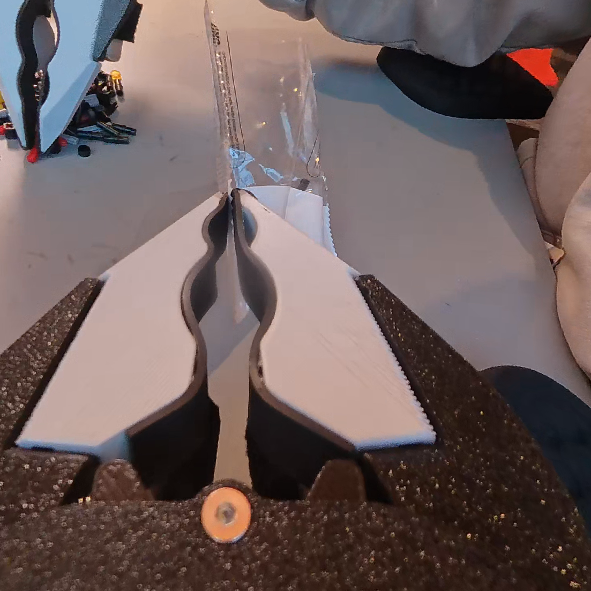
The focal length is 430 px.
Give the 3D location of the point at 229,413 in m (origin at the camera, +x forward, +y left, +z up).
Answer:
(0.191, 0.031, -0.049)

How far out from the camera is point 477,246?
0.310 meters

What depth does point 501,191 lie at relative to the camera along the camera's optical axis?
361mm

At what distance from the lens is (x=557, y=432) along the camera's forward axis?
215mm

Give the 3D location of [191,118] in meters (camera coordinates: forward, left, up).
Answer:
(0.299, 0.079, 0.134)

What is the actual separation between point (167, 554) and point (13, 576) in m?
0.017

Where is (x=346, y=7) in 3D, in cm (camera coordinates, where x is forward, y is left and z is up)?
(32.7, -4.0, 23.3)

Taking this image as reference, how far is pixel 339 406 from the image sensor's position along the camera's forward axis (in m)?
0.074

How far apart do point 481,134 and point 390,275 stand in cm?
22.6

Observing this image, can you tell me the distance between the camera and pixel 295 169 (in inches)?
7.01

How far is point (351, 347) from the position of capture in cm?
8.4

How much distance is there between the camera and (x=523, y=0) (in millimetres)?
334

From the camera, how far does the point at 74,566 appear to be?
4.9 cm

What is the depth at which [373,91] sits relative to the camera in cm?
40.2

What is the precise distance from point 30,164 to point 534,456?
0.268 m
